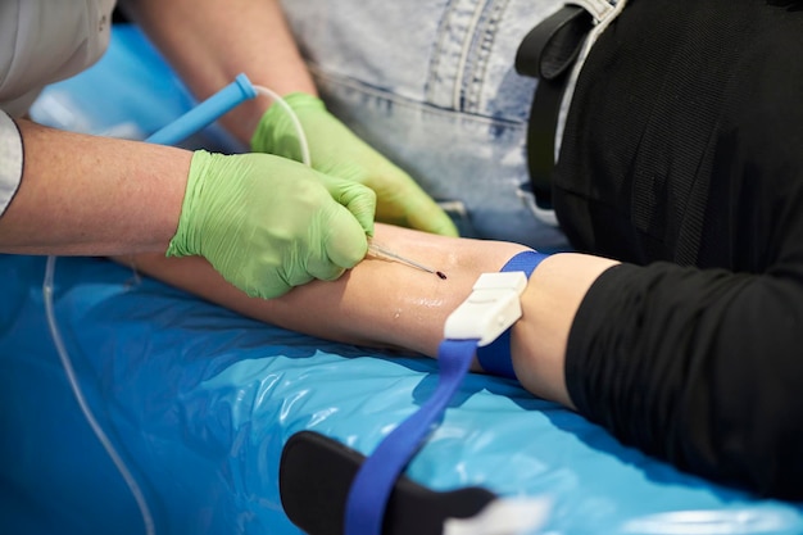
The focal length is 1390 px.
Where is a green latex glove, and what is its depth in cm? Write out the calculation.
Location: (272, 222)
Edge pixels: (182, 209), (372, 232)
Apparent span = √((372 − 182)² + (232 − 209)²) = 191 px
Actual span ≈ 11.9 cm
Depth = focal length × actual span ÷ apparent span = 1390 × 11.9 ÷ 191 = 86.6 cm
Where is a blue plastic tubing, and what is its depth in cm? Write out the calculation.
Location: (205, 112)
Edge pixels: (153, 143), (250, 84)
Apparent span = √((250 − 153)² + (143 − 84)²) = 114 px
Actual span ≈ 8.1 cm
Depth = focal length × actual span ÷ apparent span = 1390 × 8.1 ÷ 114 = 98.8 cm
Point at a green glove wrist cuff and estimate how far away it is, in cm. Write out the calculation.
Location: (189, 209)
Edge pixels: (180, 255), (202, 150)
Apparent span = √((202 − 180)² + (255 − 150)²) = 107 px
Actual span ≈ 6.8 cm
Depth = focal length × actual span ÷ apparent span = 1390 × 6.8 ÷ 107 = 88.3 cm
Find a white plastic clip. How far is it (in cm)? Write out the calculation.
Location: (488, 308)
Edge pixels: (449, 339), (525, 275)
Apparent span = √((525 − 449)² + (339 − 275)²) = 99 px
Actual span ≈ 5.5 cm
Depth = focal length × actual span ÷ apparent span = 1390 × 5.5 ÷ 99 = 77.2 cm
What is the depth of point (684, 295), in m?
0.737
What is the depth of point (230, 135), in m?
1.110
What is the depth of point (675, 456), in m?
0.734
